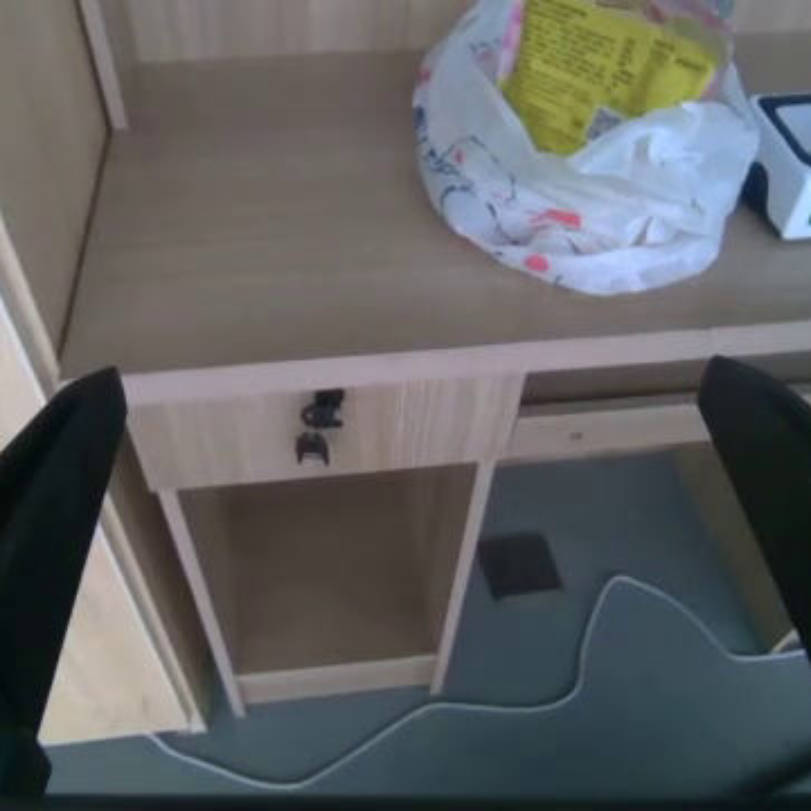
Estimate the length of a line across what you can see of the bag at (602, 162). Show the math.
Physical span ≈ 24.6 cm
Endpoints: (415, 103), (732, 204)
Span in pixels = √((732 - 415)² + (204 - 103)²) = 333 px
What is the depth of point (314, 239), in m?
0.57
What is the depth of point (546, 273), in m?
0.53
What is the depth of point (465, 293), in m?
0.53
